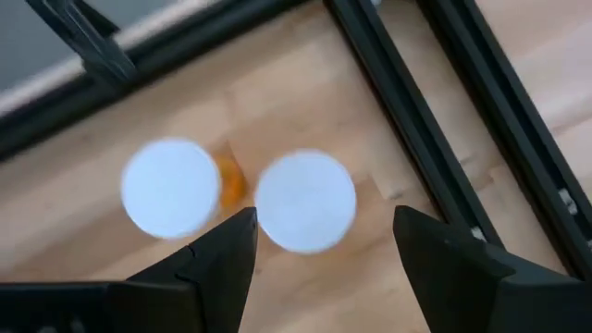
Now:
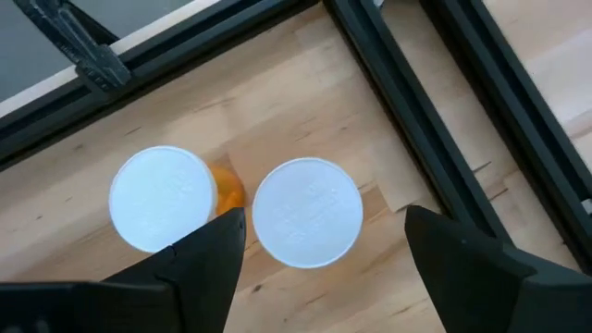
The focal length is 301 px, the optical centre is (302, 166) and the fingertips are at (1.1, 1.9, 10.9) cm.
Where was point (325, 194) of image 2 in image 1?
[322, 186]
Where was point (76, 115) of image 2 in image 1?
[82, 107]
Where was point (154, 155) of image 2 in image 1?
[163, 149]
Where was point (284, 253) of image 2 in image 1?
[283, 239]
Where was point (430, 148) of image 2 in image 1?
[421, 141]
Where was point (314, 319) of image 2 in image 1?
[311, 298]
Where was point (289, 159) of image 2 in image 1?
[287, 150]
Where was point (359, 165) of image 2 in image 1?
[353, 155]
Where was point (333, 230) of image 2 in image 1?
[328, 218]
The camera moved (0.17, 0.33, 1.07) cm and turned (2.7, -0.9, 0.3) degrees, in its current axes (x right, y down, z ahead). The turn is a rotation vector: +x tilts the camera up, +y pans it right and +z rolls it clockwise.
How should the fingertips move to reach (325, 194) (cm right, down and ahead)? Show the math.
Same point in image 1: (322, 186)
Lens distortion: small
With the camera's turn undone = (322, 186) rotated by (-2.7, 0.9, -0.3) degrees = (327, 200)
Disparity in y = 200 - 194 = 6 px, too small to triangulate
Estimated depth ≈ 11.6 cm
Right of the camera = (x - centre x) * depth / focal length = (325 - 302) * 11.6 / 301 = 0.9 cm
Down from the camera = (y - centre y) * depth / focal length = (194 - 166) * 11.6 / 301 = 1.1 cm
Offset = (right, down, depth) - fingertips = (0.9, 1.1, 11.6) - (1.1, 1.9, 10.9) = (-0.2, -0.8, 0.7) cm
Between the fingers? maybe
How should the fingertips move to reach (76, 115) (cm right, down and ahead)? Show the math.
Same point in image 1: (82, 107)
Lens distortion: small
With the camera's turn undone = (82, 107) rotated by (-2.7, 0.9, -0.3) degrees = (91, 123)
Disparity in x = 91 - 76 = 15 px
Pixels from centre = 91 - 302 = -211 px
Depth = (focal length * move right - pixels from centre * move ahead) / disparity = (301 * 0.17 - (-211) * 1.07) / 15 = (51.17 - (-225.77)) / 15 = 276.94 / 15 = 18.5 cm
Right of the camera ≈ -14.1 cm
Down from the camera ≈ -3.2 cm
Offset = (right, down, depth) - fingertips = (-14.1, -3.2, 18.5) - (1.1, 1.9, 10.9) = (-15.2, -5.1, 7.6) cm
Between the fingers? no
